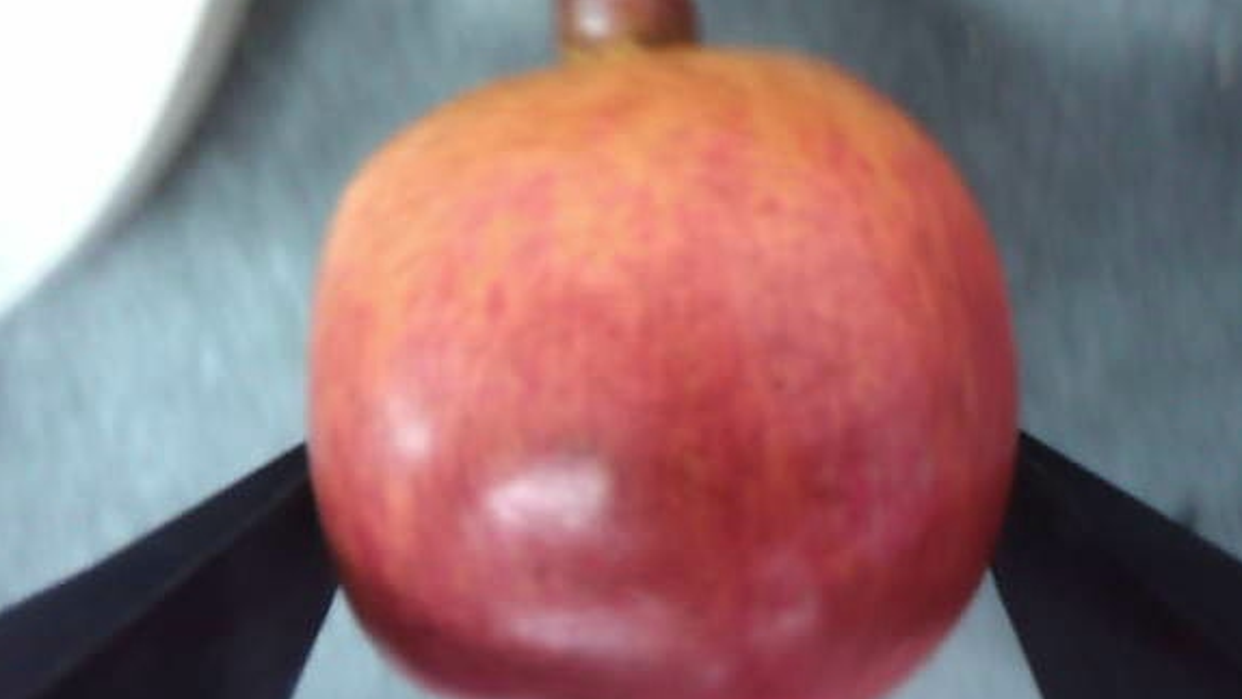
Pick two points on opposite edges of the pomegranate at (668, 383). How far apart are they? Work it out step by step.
Physical size ≈ 6.6 cm
Edges: (312, 383), (1015, 383)
Size in the image = 1015 - 312 = 703 px
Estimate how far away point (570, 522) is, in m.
0.077
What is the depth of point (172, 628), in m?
0.083
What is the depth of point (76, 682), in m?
0.072
